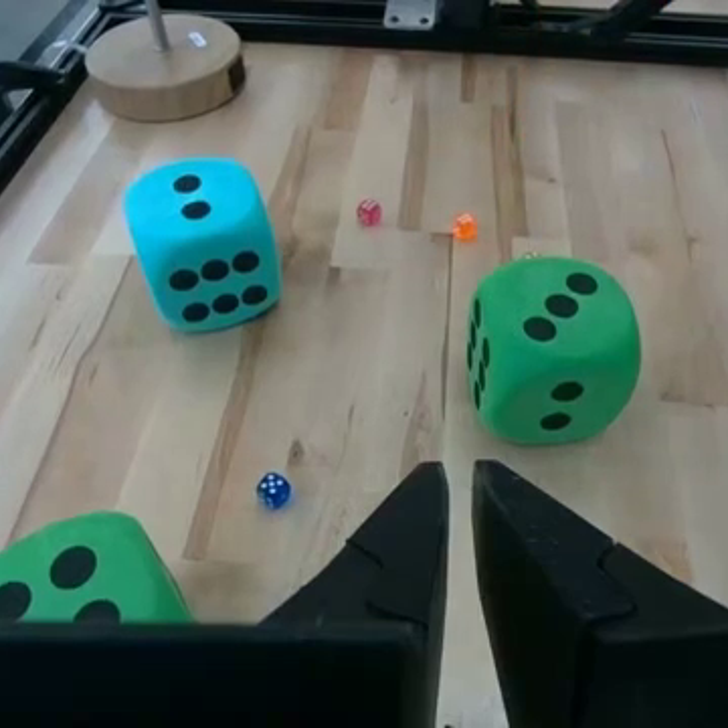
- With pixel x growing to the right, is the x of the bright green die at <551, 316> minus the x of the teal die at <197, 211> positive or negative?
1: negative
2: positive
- 2: positive
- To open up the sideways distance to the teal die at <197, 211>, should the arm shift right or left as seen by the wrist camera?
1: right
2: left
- 1: right
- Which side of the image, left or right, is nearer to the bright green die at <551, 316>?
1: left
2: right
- 2: right
